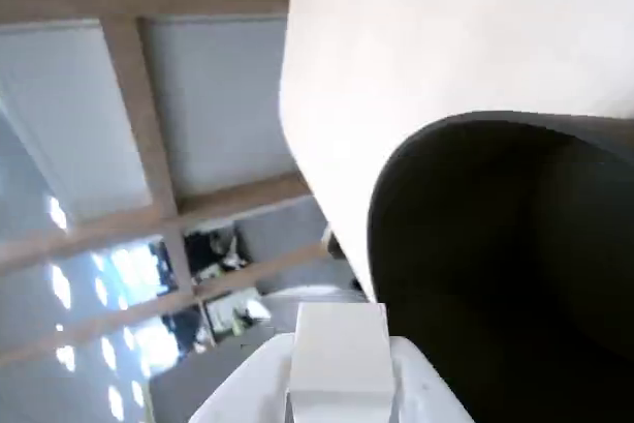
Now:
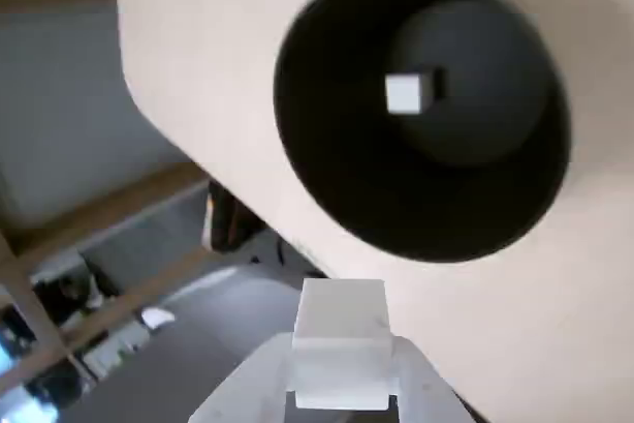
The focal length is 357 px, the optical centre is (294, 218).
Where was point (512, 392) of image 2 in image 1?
out of view
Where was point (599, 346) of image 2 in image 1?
out of view
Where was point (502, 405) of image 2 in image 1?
out of view
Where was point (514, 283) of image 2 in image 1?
out of view
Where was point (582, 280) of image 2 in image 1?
out of view
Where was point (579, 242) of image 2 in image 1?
out of view
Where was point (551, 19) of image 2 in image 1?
out of view
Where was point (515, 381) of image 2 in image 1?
out of view
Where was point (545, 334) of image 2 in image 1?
out of view
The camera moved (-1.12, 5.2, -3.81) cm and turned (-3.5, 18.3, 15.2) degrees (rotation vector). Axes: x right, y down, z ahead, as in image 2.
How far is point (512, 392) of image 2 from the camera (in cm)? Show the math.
In image 1: out of view, so can't triangulate
Estimated depth ≈ 31.1 cm
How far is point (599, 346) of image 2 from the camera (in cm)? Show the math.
In image 1: out of view, so can't triangulate
Estimated depth ≈ 24.6 cm
